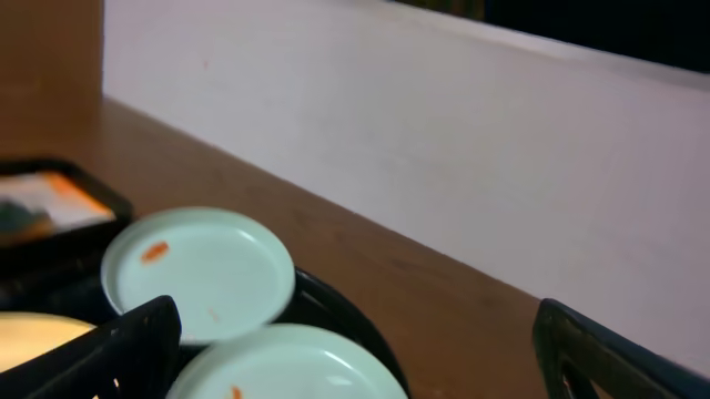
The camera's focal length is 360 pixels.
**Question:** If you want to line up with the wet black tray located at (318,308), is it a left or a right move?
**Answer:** Left

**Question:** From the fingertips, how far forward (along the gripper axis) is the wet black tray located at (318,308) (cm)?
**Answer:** 24.5 cm

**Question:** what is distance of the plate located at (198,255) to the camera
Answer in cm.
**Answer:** 40.3 cm

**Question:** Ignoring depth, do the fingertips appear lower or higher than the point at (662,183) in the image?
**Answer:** Lower

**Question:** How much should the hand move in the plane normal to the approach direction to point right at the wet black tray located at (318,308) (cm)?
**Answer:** 3.9 cm left and 21.0 cm down

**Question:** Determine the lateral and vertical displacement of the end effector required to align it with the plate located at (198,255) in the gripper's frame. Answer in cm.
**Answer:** 17.4 cm left and 15.5 cm down

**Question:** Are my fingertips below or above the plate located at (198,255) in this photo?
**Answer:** Below

